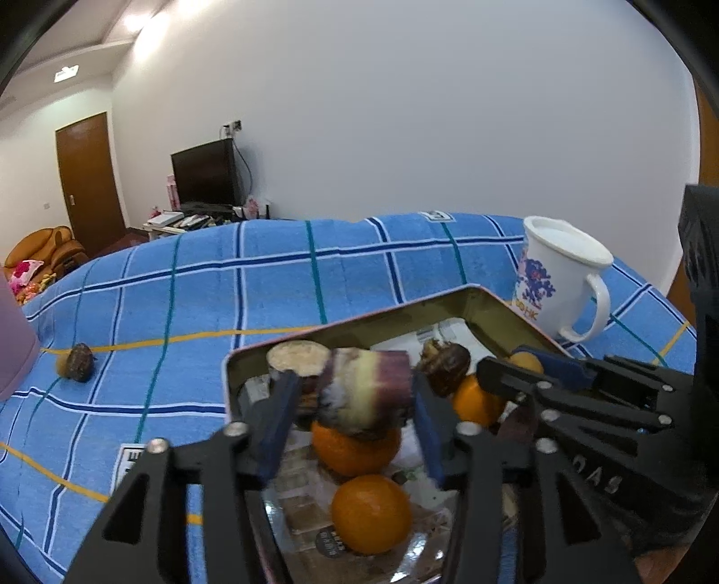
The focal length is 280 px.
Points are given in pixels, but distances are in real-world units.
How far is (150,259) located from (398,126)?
111.8 centimetres

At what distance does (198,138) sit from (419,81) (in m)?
1.633

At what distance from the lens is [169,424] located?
15.1 centimetres

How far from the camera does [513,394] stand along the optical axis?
0.108 m

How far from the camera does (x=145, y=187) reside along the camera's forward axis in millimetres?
2250

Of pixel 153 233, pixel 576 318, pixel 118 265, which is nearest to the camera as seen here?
pixel 576 318

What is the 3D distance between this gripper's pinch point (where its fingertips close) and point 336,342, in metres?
0.057

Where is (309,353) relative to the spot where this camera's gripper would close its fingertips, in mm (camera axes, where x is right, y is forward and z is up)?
(-23, 20, 9)

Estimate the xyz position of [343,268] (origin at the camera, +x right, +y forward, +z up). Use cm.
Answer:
(-0.8, 27.0, 3.8)

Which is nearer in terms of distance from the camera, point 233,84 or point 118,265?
point 118,265

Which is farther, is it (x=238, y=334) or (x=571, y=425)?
(x=238, y=334)

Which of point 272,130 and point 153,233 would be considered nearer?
point 272,130

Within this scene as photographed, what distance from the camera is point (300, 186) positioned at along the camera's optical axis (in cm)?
138.7

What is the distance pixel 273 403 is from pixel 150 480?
0.170 feet

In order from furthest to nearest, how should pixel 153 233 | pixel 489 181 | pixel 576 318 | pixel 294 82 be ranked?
pixel 153 233 → pixel 294 82 → pixel 489 181 → pixel 576 318

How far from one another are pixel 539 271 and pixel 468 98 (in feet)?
3.357

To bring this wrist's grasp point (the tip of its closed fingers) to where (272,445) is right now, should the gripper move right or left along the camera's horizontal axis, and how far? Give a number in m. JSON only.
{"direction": "left", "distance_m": 0.024}

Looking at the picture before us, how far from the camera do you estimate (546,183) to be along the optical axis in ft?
2.630

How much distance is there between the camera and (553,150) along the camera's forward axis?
2.334 feet

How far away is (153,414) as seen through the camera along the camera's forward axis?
0.156 metres

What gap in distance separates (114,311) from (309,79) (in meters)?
1.384

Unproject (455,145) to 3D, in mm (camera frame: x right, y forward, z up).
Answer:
(423, 921, 661)

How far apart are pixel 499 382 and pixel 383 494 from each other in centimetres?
8.0

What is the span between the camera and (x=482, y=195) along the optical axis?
0.978 metres

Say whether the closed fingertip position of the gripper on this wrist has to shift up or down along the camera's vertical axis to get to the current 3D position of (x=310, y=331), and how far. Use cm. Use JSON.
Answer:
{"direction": "up", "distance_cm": 2.0}

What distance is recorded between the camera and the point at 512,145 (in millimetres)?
797

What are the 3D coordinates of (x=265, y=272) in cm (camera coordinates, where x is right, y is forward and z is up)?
(-8.5, 26.3, 3.4)
